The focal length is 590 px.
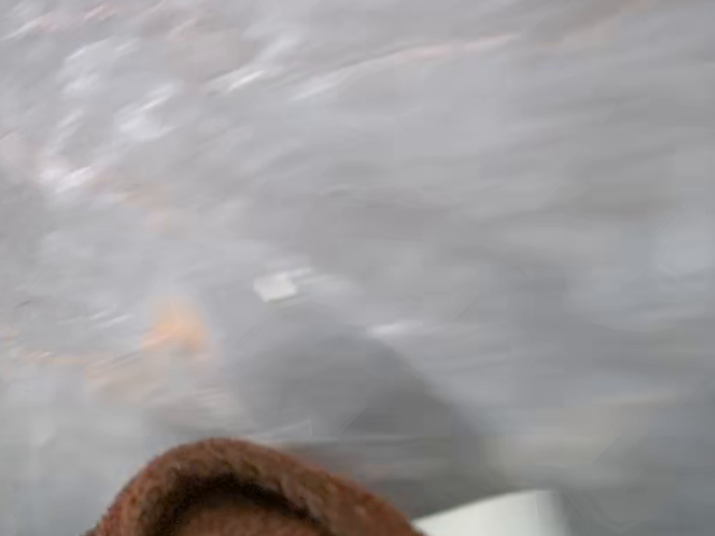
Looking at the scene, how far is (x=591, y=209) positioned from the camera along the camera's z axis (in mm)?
113

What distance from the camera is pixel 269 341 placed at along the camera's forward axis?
0.124 m

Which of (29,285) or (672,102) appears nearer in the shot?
(672,102)

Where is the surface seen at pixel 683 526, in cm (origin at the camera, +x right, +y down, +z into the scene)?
(4.4, 3.5, 10.0)

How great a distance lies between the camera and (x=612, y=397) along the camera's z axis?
0.349ft

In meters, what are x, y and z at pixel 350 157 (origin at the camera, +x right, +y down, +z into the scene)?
(-0.003, -0.020, 0.127)

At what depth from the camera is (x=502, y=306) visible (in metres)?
0.113

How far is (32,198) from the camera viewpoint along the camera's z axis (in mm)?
153

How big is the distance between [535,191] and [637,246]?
0.017 m

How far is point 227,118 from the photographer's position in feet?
0.453

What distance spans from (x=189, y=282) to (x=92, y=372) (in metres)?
0.034

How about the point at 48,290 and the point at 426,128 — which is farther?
the point at 48,290

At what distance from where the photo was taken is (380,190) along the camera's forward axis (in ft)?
0.407

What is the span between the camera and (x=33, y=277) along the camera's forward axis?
0.147 m

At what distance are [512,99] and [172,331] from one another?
7.6 centimetres

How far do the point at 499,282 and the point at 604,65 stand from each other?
0.114 ft

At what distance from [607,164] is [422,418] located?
4.7cm

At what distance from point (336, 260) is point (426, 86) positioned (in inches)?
1.30

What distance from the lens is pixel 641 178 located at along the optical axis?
0.113 metres

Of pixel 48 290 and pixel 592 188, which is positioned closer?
pixel 592 188

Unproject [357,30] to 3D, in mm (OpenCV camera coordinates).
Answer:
(-2, -43, 133)
